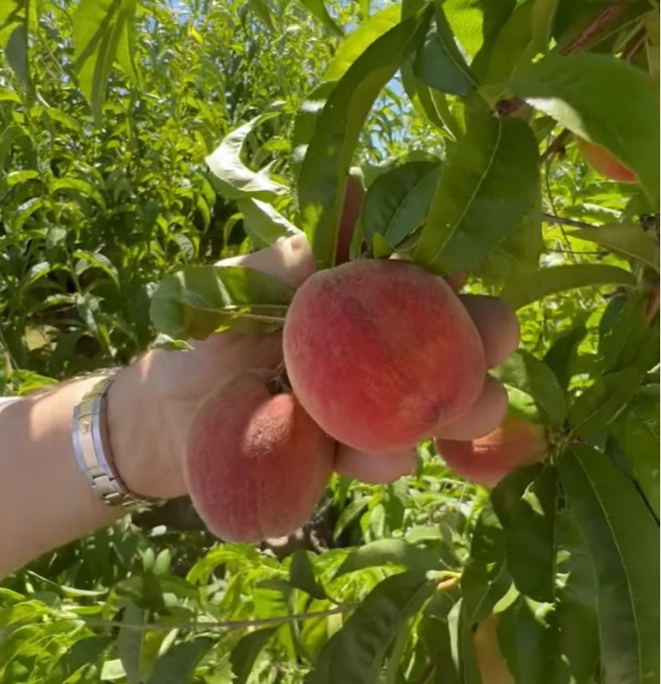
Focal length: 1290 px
- What would you say the width of the ripe peach at 381,354 is? No need to be exact.
- The ripe peach at 381,354: about 3 inches.
- what depth is the green leaf at 346,135 at
No need to be exact.
- Depth: 18 inches.
- What's the distance from my viewpoint to the silver wristwatch at 100,449? No need to be exact.
- Maybe 25 inches.
